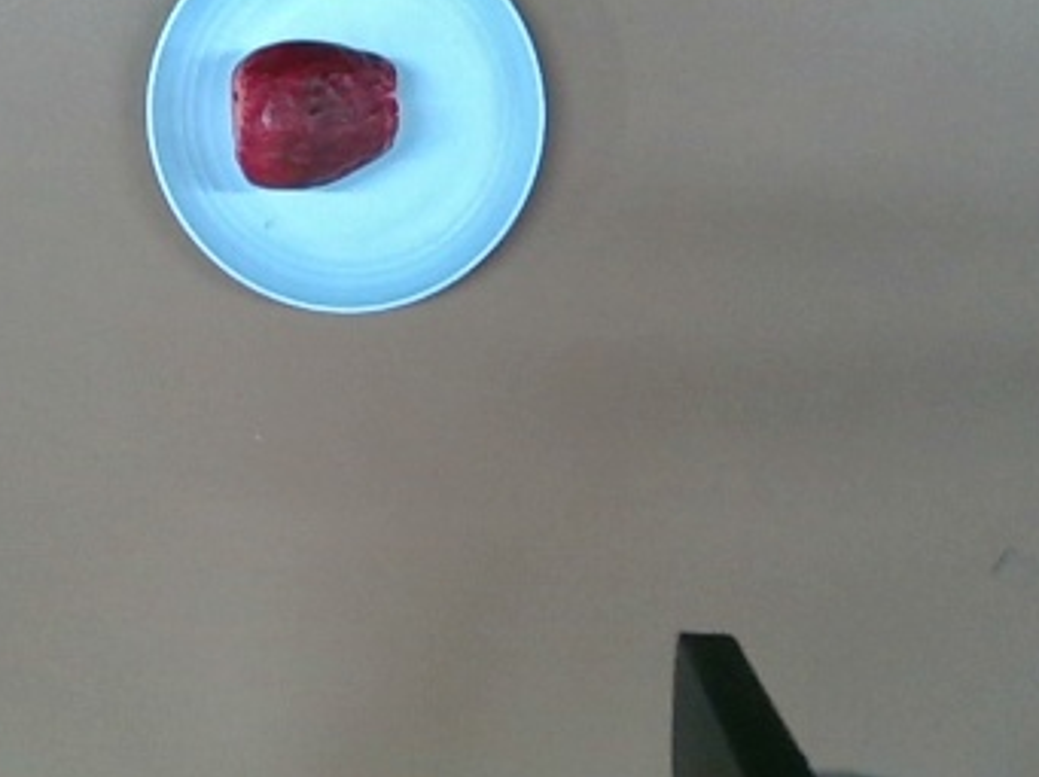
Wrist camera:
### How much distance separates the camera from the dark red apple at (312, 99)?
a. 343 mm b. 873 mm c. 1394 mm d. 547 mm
d

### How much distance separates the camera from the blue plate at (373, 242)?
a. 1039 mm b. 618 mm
b

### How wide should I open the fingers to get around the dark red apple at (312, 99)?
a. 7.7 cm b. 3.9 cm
a

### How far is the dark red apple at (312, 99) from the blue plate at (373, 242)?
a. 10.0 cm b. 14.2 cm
a

